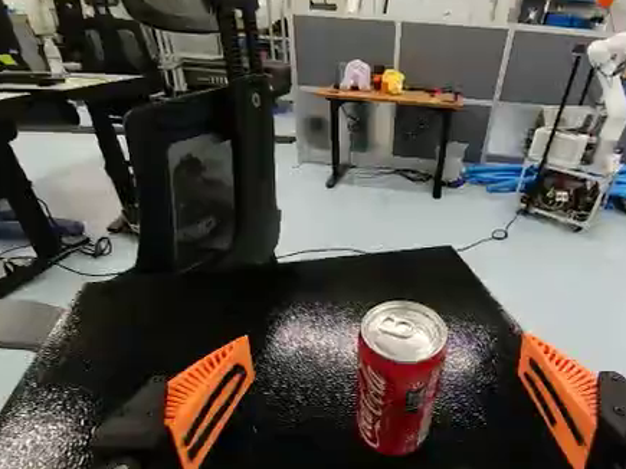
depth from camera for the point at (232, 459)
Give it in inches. It's about 9.8 in away.
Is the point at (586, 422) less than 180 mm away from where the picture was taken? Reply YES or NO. YES
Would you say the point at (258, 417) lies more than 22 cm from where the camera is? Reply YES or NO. YES
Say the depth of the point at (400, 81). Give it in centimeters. Its depth is about 259.8 cm.
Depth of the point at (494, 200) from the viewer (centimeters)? The camera is 270.1 cm from the point at (494, 200).
